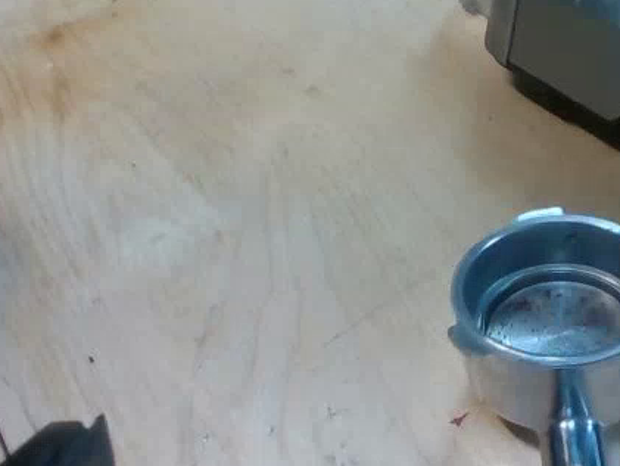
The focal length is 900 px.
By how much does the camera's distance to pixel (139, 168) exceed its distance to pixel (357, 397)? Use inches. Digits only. 4.3
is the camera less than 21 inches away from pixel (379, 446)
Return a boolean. True
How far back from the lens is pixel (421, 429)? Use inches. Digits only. 10.8
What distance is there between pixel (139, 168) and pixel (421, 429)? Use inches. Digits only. 7.4
